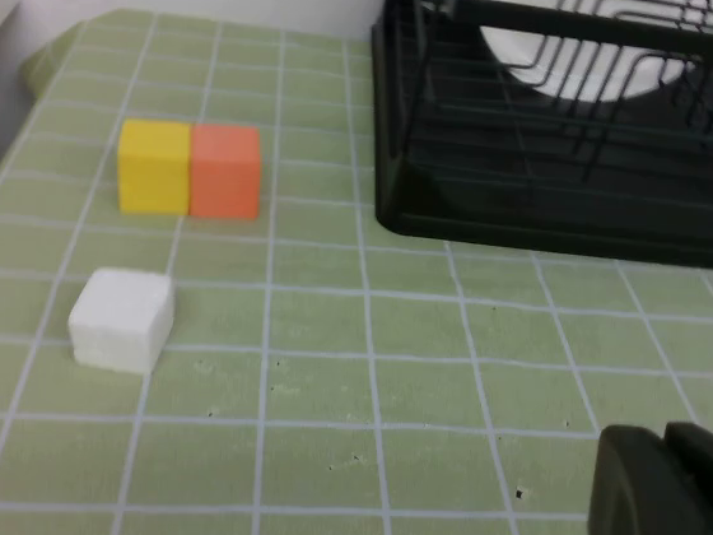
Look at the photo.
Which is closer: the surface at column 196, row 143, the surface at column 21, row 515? The surface at column 21, row 515
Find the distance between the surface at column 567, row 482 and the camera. 12 inches
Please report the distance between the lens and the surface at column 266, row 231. 17 inches
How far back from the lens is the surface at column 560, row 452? 13 inches
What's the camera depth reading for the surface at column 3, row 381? 13 inches
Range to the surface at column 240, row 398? 13 inches
